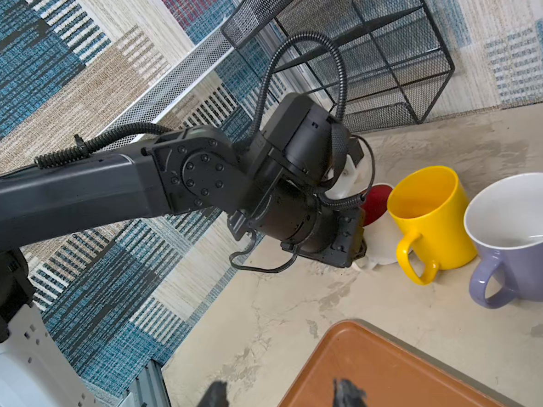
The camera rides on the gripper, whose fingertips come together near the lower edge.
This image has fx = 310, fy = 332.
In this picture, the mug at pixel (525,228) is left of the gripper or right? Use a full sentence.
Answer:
Measured against the claw, the mug at pixel (525,228) lies right.
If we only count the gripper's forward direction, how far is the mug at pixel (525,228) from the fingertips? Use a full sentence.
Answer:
Ignoring sideways offset, the mug at pixel (525,228) is ahead of the fingertips along the tool axis by 23.6 cm.
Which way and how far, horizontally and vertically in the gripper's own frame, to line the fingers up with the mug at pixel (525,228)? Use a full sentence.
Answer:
In the gripper's own frame, pointing the fingers straight at the mug at pixel (525,228) calls for a shift of 27.2 cm right and 6.9 cm down.
